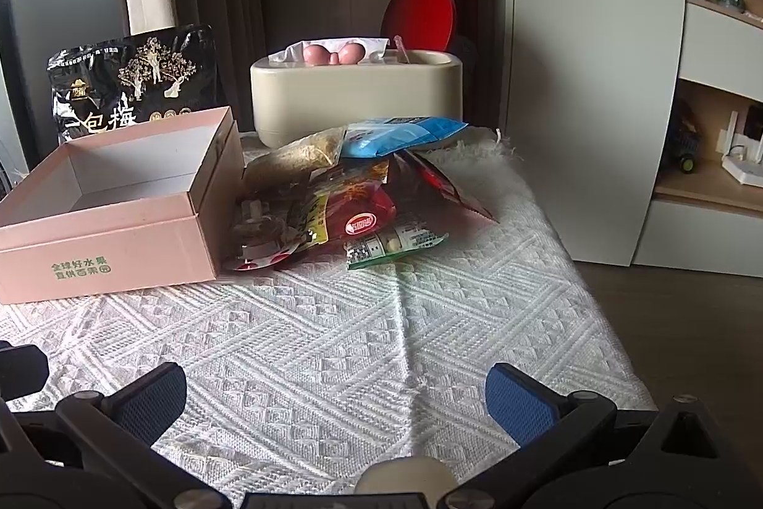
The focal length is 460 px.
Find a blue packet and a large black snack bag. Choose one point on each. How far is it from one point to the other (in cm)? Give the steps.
Blue packet: pixel (367, 138), depth ≈ 36.3 cm
Large black snack bag: pixel (155, 74), depth ≈ 48.6 cm
Gap across the image ≈ 26.6 cm
Depth gap = 48.6 - 36.3 = 12.3 cm
Total distance = sqrt(gap across the image^2 + depth gap^2) = sqrt(26.6^2 + 12.3^2) = 29.3 cm
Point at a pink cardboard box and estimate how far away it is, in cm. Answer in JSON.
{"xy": [128, 208], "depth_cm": 27.5}
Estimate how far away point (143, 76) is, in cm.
48.7
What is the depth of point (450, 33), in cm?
65.7
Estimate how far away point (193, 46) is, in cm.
46.9
